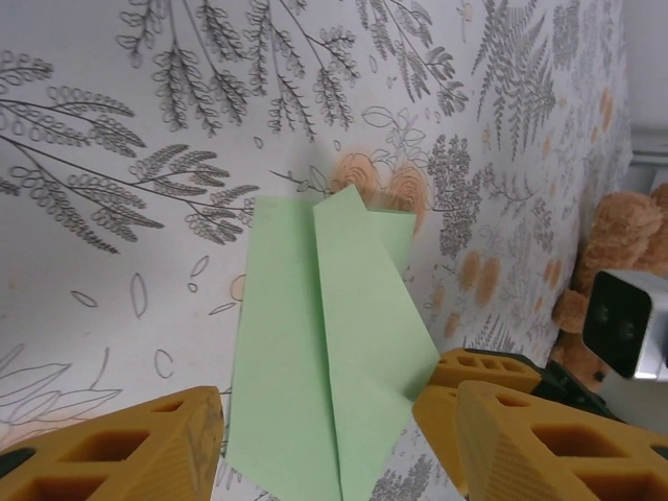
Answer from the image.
- Estimate, in the real 3D scene, the distance from the spot at pixel (294, 179) to the spot at pixel (482, 209).
- ~6.8in
- Is it the case that the spot at pixel (379, 423) lies farther from the camera than the spot at pixel (483, 286)? (Y/N)
- N
- Need the camera-distance difference: the spot at pixel (493, 129) minus the spot at pixel (294, 179).
- ~4.4in
